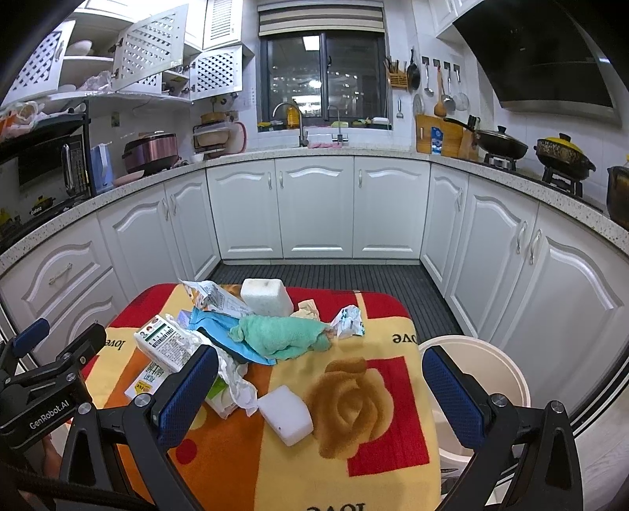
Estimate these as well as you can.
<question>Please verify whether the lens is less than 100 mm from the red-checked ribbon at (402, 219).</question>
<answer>No red-checked ribbon in view, so I can't say.</answer>
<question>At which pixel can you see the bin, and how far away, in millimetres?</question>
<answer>(507, 377), 334 mm</answer>
